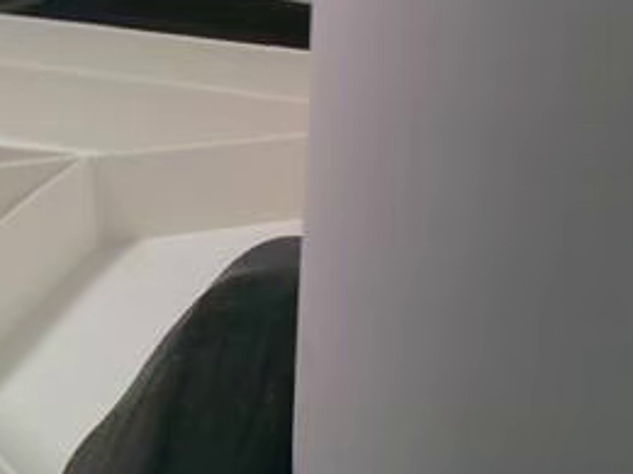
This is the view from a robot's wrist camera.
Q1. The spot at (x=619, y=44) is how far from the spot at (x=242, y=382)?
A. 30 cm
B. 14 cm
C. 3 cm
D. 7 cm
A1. C. 3 cm

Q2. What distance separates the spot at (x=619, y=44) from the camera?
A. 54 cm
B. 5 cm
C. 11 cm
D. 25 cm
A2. B. 5 cm

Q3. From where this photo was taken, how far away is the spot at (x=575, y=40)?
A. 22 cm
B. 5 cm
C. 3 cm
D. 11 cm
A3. B. 5 cm

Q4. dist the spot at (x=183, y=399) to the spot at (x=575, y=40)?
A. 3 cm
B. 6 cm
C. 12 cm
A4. A. 3 cm

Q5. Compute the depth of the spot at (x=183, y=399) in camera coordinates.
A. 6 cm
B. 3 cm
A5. A. 6 cm

